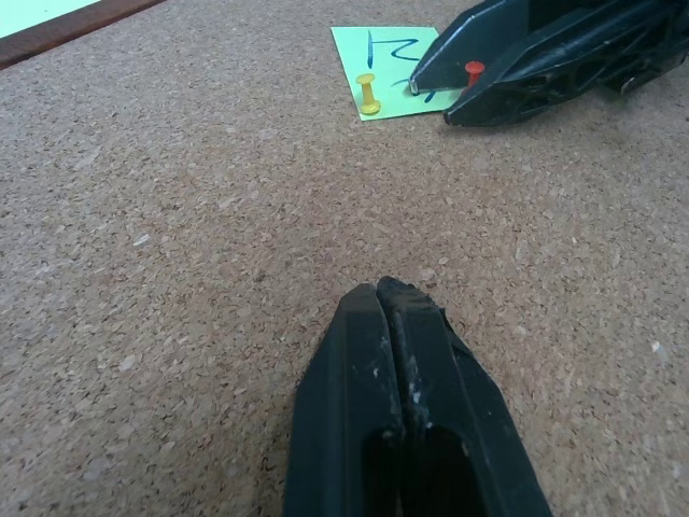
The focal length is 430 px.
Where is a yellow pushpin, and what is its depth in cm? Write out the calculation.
Position in the image: (369, 107)
Endpoints: (365, 73), (371, 114)
Apparent size = √((371 - 365)² + (114 - 73)²) = 41 px
True size ≈ 1.4 cm
Distance from the camera = focal length × true size / apparent size = 430 × 1.4 / 41 = 14.7 cm
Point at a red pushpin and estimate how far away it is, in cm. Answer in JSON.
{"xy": [475, 69], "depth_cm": 15.4}
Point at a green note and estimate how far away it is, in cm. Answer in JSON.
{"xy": [389, 53], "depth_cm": 18.5}
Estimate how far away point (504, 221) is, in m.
0.126
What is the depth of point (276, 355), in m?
0.095
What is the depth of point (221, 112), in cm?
15.1
